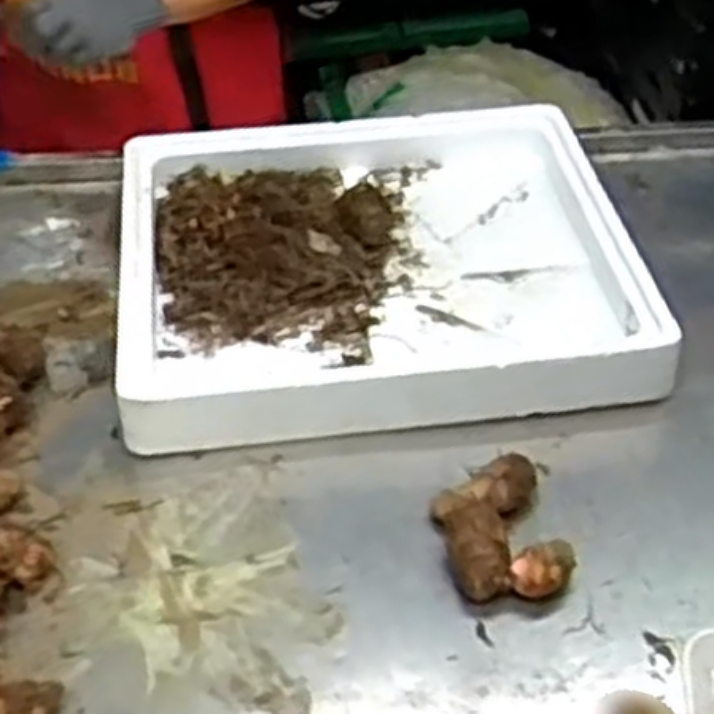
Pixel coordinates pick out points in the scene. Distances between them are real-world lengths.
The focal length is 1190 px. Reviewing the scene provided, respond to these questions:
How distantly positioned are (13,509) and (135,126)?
609mm

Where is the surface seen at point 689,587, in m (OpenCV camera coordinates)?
(0.228, 0.157, 0.822)

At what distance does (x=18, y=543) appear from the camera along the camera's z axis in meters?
0.832

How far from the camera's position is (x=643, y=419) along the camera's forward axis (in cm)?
95.4

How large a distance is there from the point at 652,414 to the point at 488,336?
14.7cm

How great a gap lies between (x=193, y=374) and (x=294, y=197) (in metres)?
0.237

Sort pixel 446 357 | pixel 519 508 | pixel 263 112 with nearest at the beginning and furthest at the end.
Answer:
pixel 519 508 → pixel 446 357 → pixel 263 112

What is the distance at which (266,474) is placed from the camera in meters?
0.920

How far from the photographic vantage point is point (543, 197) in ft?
3.772

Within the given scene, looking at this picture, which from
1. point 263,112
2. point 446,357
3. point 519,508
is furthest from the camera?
point 263,112

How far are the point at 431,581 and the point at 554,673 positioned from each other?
10.7 centimetres

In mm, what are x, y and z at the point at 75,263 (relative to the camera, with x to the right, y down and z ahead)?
(-273, -92, 1159)

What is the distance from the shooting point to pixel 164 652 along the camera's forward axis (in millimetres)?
799

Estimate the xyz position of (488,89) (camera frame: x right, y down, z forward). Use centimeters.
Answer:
(16.1, -32.7, 143.4)

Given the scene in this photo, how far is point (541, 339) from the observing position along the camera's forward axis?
3.207 feet

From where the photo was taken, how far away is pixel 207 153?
1.203 m

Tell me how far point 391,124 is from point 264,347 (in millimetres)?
309

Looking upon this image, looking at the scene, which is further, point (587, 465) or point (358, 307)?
point (358, 307)

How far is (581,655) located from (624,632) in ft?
0.116

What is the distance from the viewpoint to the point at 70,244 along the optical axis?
3.874 feet

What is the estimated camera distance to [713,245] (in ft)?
3.727

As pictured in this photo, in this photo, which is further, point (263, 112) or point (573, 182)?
point (263, 112)

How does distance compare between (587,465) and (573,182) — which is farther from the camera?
(573,182)
